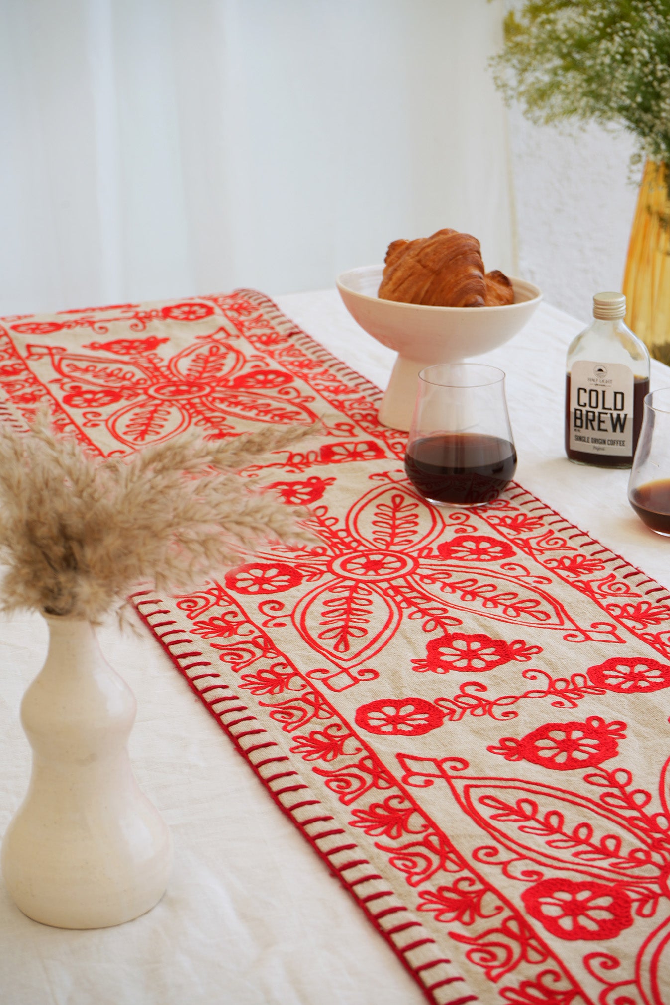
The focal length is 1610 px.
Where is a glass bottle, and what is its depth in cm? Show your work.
Location: (606, 387)
Opposite edges: (600, 465), (612, 295)
Size in the image = √((612 − 600)² + (465 − 295)²) = 170 px
Actual size ≈ 14.5 cm
Depth = focal length × actual size ÷ size in the image = 1610 × 14.5 ÷ 170 = 137.3 cm
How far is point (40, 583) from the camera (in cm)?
88.0
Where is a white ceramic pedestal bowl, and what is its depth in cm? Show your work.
Location: (428, 331)
Opposite edges: (372, 336), (528, 319)
Size in the image = √((528 − 372)² + (336 − 319)²) = 157 px
Actual size ≈ 13.8 cm
Depth = focal length × actual size ÷ size in the image = 1610 × 13.8 ÷ 157 = 141.5 cm
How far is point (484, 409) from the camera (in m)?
1.29
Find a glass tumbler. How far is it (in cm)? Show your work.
Location: (460, 435)
Opposite edges: (458, 505), (462, 363)
Size in the image = √((462 − 458)² + (505 − 363)²) = 142 px
Actual size ≈ 11.6 cm
Depth = focal length × actual size ÷ size in the image = 1610 × 11.6 ÷ 142 = 131.5 cm
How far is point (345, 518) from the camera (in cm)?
130.9
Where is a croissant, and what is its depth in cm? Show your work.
Location: (442, 273)
Opposite edges: (385, 264), (510, 283)
Size in the image = √((510 − 385)² + (283 − 264)²) = 126 px
Actual size ≈ 11.1 cm
Depth = focal length × actual size ÷ size in the image = 1610 × 11.1 ÷ 126 = 141.8 cm
